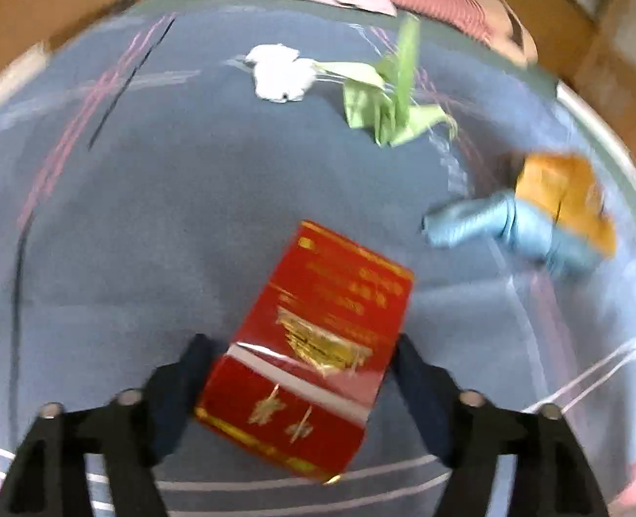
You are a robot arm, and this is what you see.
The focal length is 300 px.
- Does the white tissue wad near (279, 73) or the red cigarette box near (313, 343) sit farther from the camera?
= white tissue wad
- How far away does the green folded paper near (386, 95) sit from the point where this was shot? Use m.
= 0.18
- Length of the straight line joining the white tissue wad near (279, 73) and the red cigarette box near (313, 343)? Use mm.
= 203
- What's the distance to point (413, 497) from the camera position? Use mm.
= 94
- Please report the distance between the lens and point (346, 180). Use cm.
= 17
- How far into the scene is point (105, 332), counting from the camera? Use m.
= 0.10
